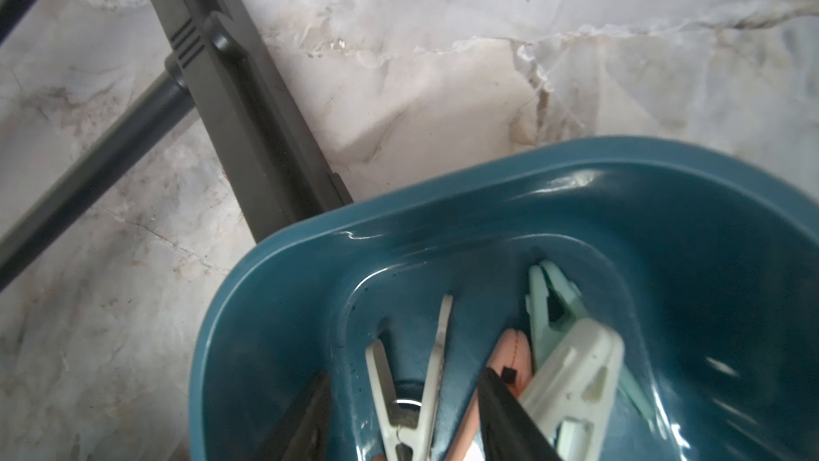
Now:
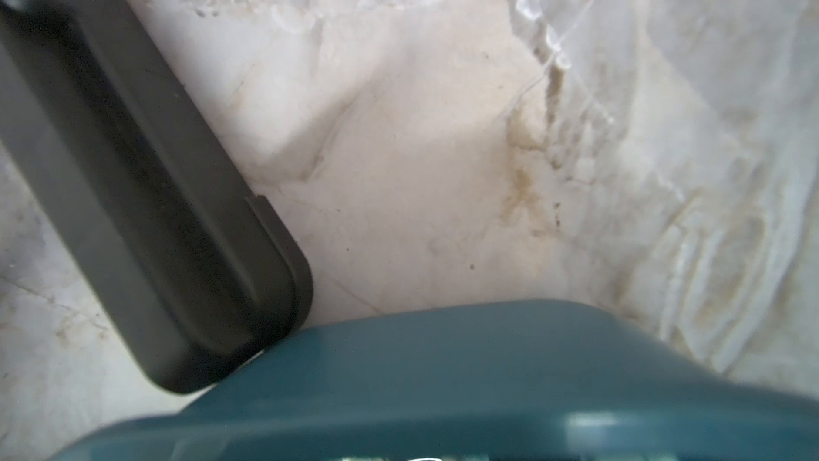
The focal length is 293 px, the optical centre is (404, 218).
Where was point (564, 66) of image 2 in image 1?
[549, 90]
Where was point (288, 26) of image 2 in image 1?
[366, 64]
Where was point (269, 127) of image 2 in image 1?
[346, 127]
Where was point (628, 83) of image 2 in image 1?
[593, 101]
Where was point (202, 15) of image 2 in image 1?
[311, 56]
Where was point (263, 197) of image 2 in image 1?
[337, 173]
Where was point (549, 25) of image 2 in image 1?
[539, 64]
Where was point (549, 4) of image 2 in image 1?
[539, 52]
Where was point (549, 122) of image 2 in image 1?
[539, 126]
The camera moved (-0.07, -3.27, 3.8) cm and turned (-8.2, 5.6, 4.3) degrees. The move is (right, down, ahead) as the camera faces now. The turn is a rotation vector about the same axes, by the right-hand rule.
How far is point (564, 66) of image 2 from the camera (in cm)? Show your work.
Match in image 1: (549, 90)
Lens distortion: small, but non-square pixels can throw off triangulation
Depth ~ 8.7 cm
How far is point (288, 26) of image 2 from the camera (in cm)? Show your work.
Match in image 1: (366, 64)
Lens distortion: small, but non-square pixels can throw off triangulation
Depth ~ 10.1 cm
